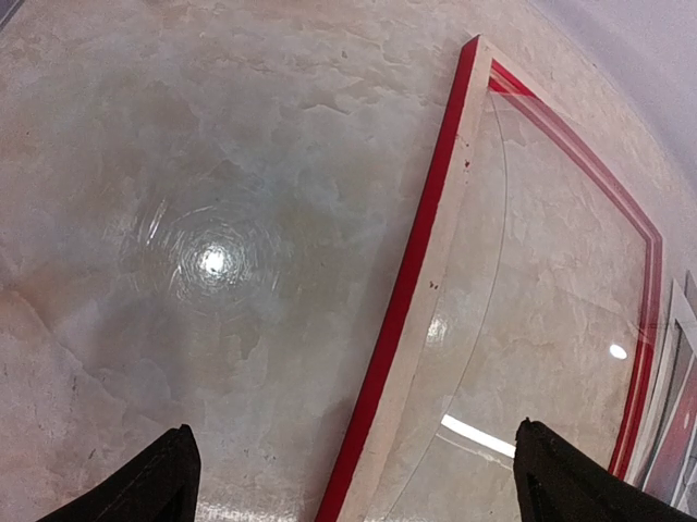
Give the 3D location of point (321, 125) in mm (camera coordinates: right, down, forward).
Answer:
(-15, -72, 195)

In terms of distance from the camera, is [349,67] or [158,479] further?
[349,67]

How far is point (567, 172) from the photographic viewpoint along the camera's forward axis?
289 mm

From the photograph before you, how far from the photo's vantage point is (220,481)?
154 millimetres

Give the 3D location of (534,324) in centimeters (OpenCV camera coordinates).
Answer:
(13.1, 4.5, 24.9)

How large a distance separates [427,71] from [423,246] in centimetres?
12.3

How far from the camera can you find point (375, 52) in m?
0.22

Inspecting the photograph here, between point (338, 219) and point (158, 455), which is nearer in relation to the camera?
point (158, 455)

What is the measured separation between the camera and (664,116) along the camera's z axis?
1.322 ft

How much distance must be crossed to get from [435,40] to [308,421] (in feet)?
0.84

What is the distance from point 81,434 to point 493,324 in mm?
237

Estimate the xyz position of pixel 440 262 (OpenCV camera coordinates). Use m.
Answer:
(0.051, 0.000, 0.210)

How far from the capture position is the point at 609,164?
1.003 ft

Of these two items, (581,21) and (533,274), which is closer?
(533,274)

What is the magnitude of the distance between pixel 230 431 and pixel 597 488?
0.15m

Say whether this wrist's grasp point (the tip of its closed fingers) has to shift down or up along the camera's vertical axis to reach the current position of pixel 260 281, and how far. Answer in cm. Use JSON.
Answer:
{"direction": "up", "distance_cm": 4.2}

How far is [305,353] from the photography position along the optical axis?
0.18 meters

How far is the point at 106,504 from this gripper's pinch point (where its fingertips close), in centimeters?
6.3

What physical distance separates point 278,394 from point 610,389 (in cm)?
31.5

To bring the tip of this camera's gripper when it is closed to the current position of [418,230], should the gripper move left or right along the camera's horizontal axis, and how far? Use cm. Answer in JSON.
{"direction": "right", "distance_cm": 3.7}

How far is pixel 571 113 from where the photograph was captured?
0.31 m

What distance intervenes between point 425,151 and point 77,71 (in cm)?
20.0

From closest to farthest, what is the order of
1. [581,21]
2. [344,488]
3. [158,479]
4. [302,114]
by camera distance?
[158,479], [344,488], [302,114], [581,21]

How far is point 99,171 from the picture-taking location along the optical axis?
0.15m

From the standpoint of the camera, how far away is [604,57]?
0.36 metres

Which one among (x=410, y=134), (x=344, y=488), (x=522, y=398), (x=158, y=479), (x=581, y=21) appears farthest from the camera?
(x=581, y=21)

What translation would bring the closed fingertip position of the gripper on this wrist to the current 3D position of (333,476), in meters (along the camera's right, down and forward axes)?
(-0.009, 0.059, 0.081)
